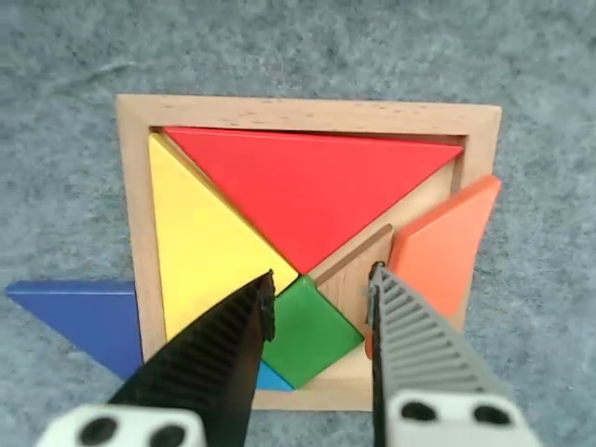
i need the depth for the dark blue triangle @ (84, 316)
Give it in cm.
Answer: That's 15.4 cm.
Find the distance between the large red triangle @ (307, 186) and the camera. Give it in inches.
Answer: It's 5.4 in away.
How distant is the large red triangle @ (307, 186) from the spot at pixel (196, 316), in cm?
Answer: That's roughly 6.3 cm.
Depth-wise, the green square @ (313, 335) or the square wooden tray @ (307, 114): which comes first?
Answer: It looks like the square wooden tray is nearer.
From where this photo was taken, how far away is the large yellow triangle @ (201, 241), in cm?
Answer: It's about 14.3 cm away.
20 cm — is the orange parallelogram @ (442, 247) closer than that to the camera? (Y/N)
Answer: Y
